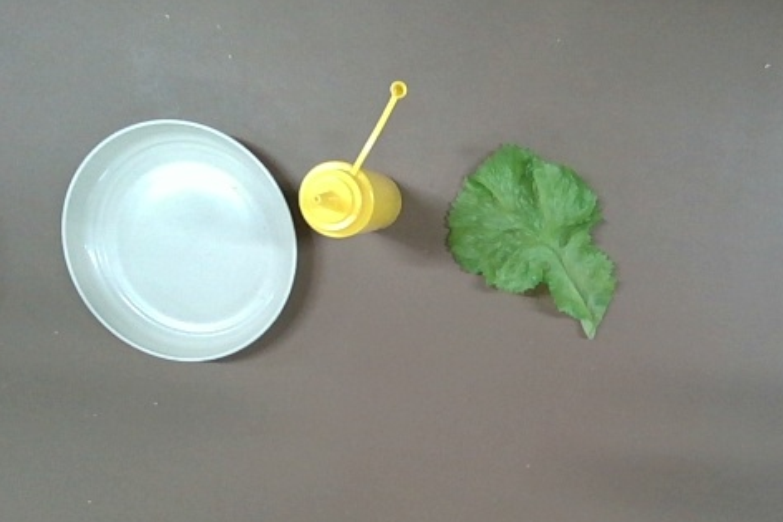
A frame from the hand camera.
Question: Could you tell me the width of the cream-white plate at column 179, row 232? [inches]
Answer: 7.7 inches

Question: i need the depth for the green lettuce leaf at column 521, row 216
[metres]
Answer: 0.521 metres

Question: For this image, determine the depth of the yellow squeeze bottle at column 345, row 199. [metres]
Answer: 0.390 metres

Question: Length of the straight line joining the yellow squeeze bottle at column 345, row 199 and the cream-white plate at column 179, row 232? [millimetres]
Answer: 233 millimetres

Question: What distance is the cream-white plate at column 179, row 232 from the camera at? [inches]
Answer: 21.4 inches

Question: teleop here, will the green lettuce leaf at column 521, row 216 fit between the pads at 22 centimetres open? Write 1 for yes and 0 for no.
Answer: 1

